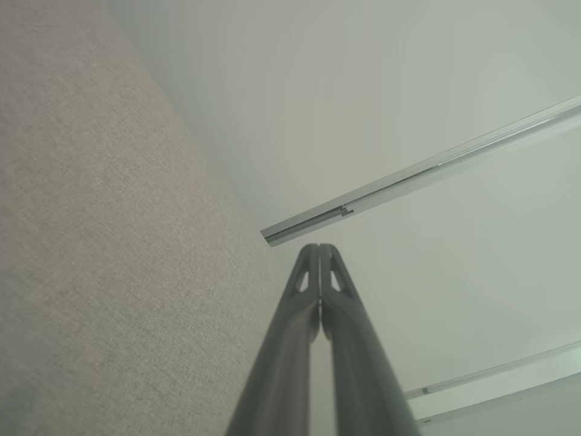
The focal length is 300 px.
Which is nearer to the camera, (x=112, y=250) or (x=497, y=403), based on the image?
(x=112, y=250)

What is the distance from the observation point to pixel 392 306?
0.984m

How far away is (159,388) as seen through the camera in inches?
7.90

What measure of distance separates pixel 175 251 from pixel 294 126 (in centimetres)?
50.4

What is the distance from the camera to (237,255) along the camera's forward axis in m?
0.372

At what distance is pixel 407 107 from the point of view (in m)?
0.673

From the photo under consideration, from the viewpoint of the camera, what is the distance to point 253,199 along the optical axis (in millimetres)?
796

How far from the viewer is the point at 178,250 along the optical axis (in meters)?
0.276

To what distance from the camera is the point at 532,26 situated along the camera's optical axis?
1.861 ft

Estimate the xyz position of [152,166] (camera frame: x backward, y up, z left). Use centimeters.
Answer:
(-29.6, 4.8, 12.8)

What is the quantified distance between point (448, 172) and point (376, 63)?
0.340m

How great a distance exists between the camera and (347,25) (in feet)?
1.953

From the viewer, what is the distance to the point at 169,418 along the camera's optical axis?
0.197 m

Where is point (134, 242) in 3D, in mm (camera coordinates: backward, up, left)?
(-234, -18, 116)

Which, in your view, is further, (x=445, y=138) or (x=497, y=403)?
(x=497, y=403)

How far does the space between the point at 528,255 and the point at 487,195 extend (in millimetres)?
298

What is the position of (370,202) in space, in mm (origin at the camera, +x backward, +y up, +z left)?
(-806, 44, -224)

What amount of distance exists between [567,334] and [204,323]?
144.5cm

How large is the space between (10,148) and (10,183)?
0.077ft

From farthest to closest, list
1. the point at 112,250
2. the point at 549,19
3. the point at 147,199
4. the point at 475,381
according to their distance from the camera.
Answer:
the point at 475,381
the point at 549,19
the point at 147,199
the point at 112,250

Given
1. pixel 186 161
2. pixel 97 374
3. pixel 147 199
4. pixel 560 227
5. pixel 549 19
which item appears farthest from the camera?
pixel 560 227

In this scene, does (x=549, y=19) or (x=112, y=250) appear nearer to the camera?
(x=112, y=250)

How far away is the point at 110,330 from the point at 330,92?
62.0cm
